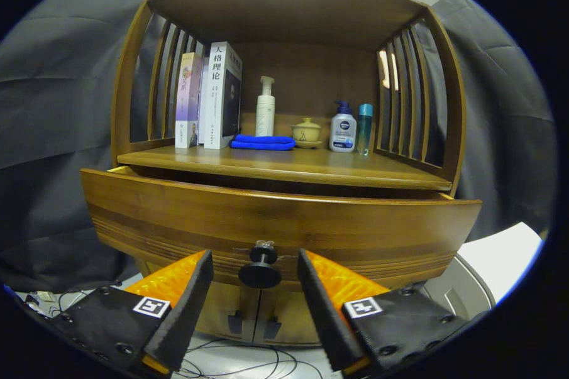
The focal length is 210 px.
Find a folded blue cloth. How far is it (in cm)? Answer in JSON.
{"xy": [263, 142], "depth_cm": 42.5}
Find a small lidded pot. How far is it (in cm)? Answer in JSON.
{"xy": [306, 133], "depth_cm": 46.6}
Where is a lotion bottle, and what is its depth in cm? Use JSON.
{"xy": [342, 127], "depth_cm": 44.6}
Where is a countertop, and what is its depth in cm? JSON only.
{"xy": [287, 168], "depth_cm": 26.0}
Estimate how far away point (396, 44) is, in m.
0.313
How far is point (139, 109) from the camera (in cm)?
76.0
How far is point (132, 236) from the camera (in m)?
0.212
